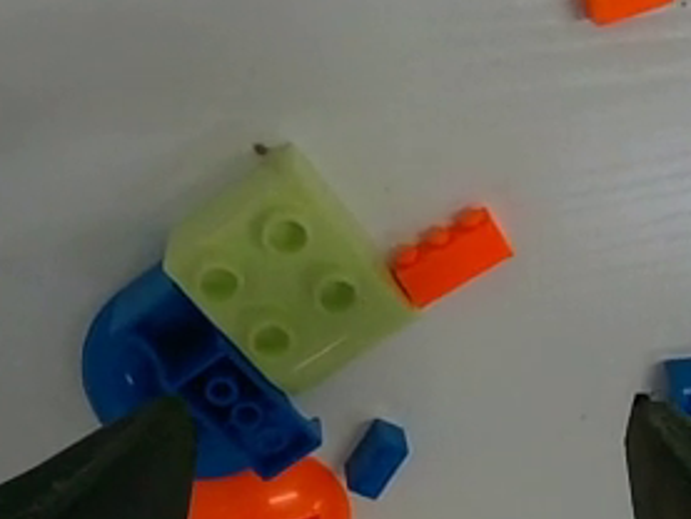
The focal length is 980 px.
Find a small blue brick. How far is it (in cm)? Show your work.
Position in the image: (375, 455)
Edges: (354, 493), (396, 426)
Size in pixels = sqrt((396 - 354)^2 + (493 - 426)^2) = 79 px
Actual size: about 1.8 cm
Distance from the camera = focal length * actual size / size in pixels = 980 * 1.8 / 79 = 22.3 cm
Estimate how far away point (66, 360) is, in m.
0.21
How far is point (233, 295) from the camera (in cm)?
18.7
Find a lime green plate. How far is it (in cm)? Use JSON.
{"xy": [278, 280], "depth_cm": 18.9}
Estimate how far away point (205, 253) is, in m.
0.18
